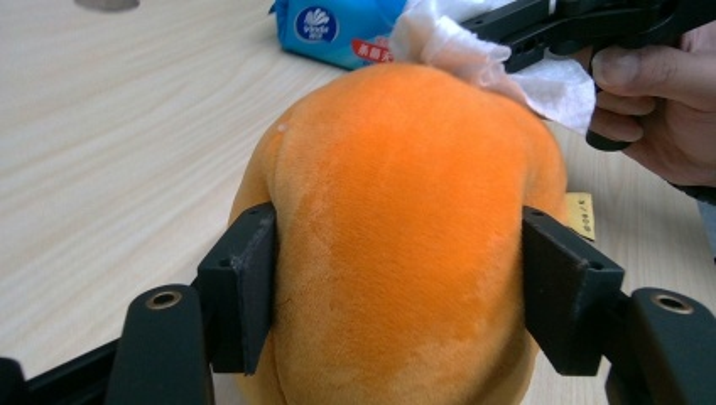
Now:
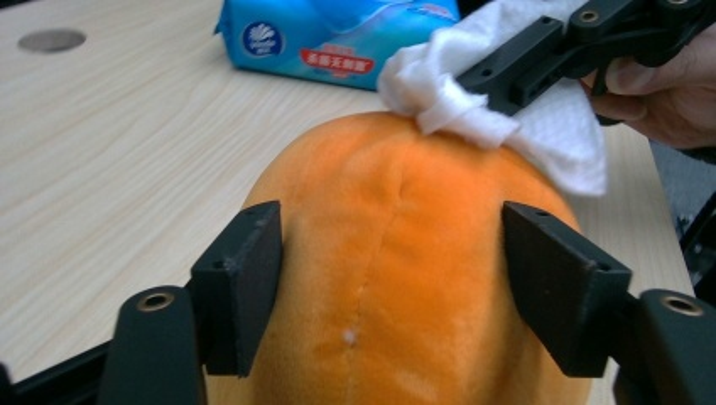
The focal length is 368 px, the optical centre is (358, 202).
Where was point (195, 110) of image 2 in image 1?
[242, 84]
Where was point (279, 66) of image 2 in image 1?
[328, 54]
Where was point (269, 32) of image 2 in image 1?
[324, 18]
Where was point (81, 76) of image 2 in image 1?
[134, 37]
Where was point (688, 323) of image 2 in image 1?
on the gripper
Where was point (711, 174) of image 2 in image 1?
out of view
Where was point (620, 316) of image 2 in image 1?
on the gripper
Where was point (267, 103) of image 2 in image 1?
[313, 88]
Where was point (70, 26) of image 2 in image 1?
out of view
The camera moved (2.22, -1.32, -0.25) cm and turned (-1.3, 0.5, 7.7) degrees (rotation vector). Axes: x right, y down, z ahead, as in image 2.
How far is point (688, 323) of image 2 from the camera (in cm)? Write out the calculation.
Same point in image 1: it moves with the camera, so can't triangulate
Depth ≈ 5.9 cm
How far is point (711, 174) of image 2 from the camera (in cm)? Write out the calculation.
Same point in image 1: out of view, so can't triangulate
Depth ≈ 142.8 cm
